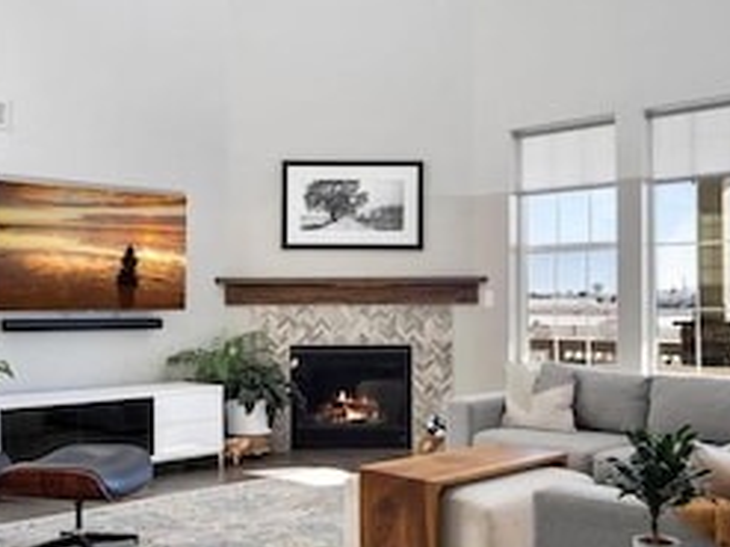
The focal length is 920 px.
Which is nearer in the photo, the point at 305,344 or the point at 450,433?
the point at 450,433

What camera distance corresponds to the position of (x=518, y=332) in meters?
7.28

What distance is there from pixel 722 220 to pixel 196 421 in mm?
3864

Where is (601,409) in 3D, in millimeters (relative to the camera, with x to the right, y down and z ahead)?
(1455, 849, 5599)

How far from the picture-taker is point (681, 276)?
251 inches

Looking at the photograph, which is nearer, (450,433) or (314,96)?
(450,433)

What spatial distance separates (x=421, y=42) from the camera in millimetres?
7716

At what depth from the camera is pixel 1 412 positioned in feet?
18.1

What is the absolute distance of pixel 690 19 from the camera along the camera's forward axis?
6.35 m

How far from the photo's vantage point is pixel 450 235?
7.57 m

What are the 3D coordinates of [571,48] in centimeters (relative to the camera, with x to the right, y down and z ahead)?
(153, -164, 700)

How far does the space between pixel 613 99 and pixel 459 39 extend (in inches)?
61.1

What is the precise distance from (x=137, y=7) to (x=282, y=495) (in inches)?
154

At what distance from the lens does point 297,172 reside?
7549 millimetres

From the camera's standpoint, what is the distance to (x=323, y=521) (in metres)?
4.78

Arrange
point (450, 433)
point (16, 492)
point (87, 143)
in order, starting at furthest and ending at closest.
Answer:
point (87, 143) → point (450, 433) → point (16, 492)

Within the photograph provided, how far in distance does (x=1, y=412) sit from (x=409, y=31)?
4.40m

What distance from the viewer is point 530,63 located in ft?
23.8

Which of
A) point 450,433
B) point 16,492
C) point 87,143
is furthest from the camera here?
point 87,143

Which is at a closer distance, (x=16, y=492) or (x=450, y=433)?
(x=16, y=492)

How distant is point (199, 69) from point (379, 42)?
4.86ft

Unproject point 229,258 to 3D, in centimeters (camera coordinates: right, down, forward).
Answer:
(-110, -10, 744)

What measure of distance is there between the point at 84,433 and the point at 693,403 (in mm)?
3832
